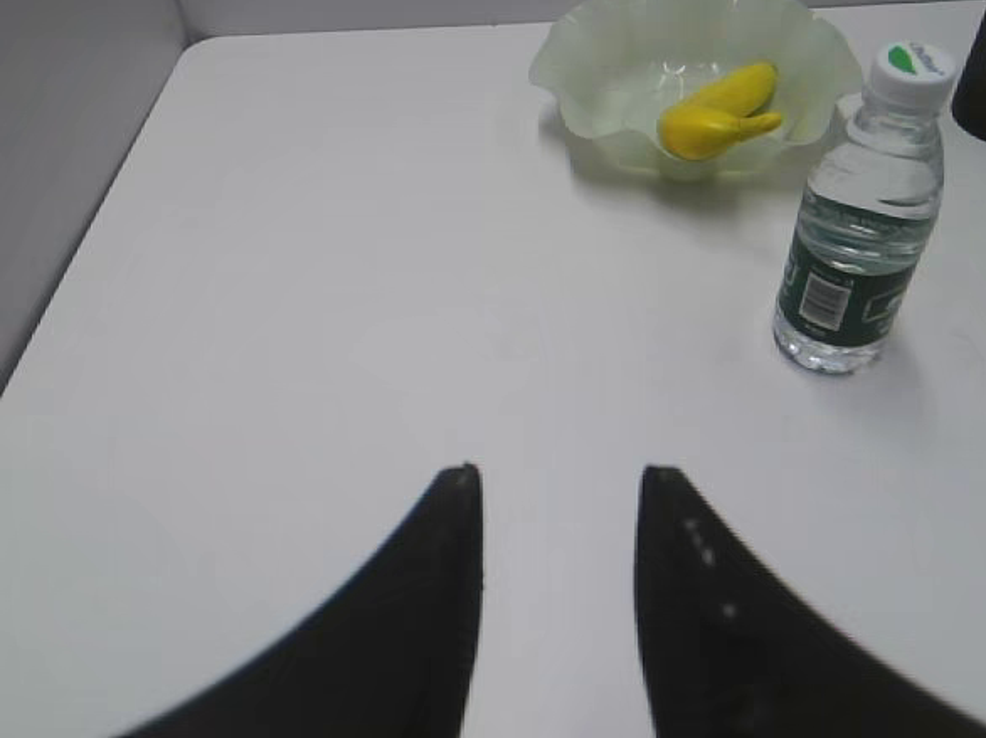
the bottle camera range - 35.9 centimeters.
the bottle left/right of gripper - Right.
